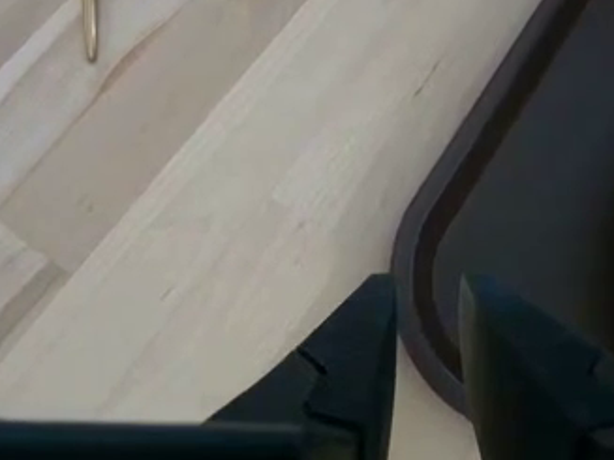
Q: What's the distance from my viewpoint to the spot at (19, 252) (cm)? Leave out the unit.
A: 28.2
Q: I'm trying to tell which is farther from the camera, the spot at (429, 25) or the spot at (350, 323).
A: spot at (429, 25)
Q: From the camera, how far is the spot at (194, 239) (cm)? Leave out the unit.
A: 28.4
Q: Distance of the spot at (513, 205) from the lens (cm)? Leave out the unit.
A: 28.4
